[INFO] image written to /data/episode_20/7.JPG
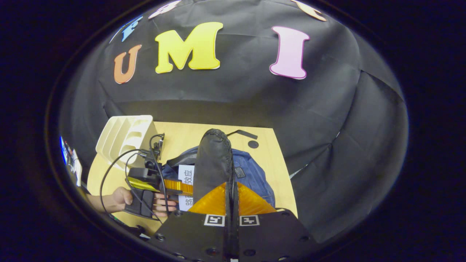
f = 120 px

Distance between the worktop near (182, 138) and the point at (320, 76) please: Just about 79.9cm.
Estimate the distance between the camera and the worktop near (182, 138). It's roughly 62.5cm from the lens.
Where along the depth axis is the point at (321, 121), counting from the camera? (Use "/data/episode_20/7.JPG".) Close to 51.1cm.
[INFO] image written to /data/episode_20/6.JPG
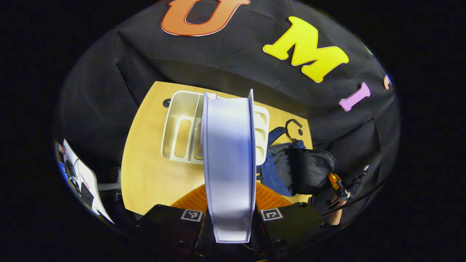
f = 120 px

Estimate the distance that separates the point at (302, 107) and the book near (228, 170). Best guess: 75.1cm.
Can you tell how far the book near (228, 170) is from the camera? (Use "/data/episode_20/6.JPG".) Approximately 8.9cm.
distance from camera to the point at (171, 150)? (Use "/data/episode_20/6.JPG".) Approximately 39.9cm.
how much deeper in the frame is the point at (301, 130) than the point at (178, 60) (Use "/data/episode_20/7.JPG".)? 19.4cm behind.
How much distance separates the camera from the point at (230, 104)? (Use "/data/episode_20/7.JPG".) About 57.2cm.
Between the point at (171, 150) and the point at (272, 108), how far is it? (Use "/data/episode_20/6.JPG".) Best guess: 62.2cm.
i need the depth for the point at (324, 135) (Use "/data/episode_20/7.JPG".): The depth is 55.4cm.
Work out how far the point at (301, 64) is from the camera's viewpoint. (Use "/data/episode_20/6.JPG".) It's roughly 33.6cm from the lens.
